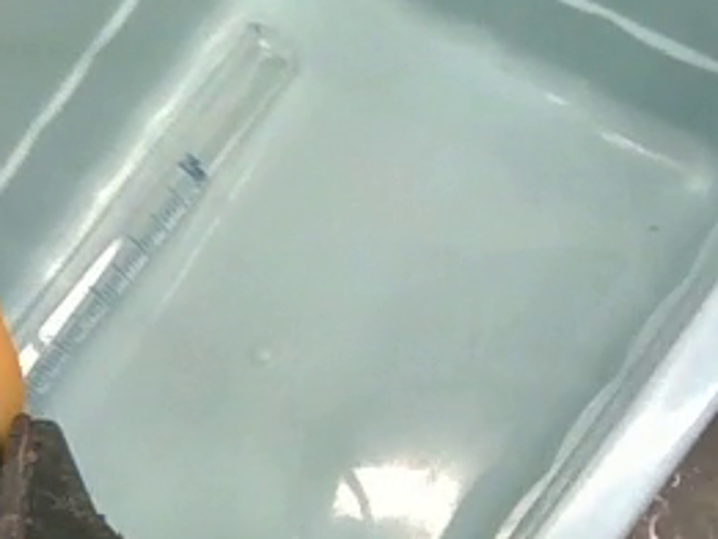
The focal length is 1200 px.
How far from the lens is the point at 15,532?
0.097m

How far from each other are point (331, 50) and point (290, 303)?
0.277ft

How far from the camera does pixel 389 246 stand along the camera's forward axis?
14.93 inches

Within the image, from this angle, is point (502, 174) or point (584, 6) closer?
point (584, 6)

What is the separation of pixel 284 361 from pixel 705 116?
5.33 inches

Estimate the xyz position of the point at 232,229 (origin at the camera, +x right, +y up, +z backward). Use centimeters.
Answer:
(-4.1, 1.3, -38.6)

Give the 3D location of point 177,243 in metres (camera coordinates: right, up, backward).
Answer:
(-0.059, 0.009, -0.387)

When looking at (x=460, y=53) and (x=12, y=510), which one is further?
(x=460, y=53)

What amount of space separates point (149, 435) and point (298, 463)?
0.048m

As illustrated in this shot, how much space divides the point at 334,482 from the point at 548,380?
6.8 centimetres

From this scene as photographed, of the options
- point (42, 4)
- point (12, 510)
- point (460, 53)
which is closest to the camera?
point (12, 510)

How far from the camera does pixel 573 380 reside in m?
0.359

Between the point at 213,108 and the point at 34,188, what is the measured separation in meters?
0.066

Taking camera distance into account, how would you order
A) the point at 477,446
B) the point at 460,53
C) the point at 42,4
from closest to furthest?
1. the point at 42,4
2. the point at 477,446
3. the point at 460,53

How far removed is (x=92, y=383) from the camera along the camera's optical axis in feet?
1.241

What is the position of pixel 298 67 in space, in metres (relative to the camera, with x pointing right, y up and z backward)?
(-0.021, 0.066, -0.397)

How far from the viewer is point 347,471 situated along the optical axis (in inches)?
14.28

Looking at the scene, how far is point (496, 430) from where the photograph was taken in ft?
1.183

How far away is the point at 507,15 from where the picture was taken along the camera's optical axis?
374 mm

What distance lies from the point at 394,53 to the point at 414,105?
0.019 meters

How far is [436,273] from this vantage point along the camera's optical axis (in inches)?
14.76

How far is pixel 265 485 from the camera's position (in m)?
0.365
